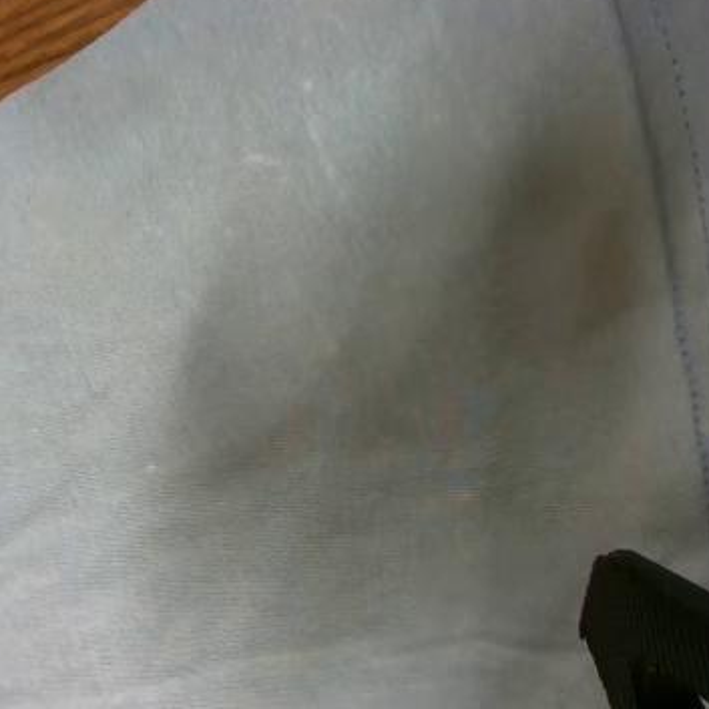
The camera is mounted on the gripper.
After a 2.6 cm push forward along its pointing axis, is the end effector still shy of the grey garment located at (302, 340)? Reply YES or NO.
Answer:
YES
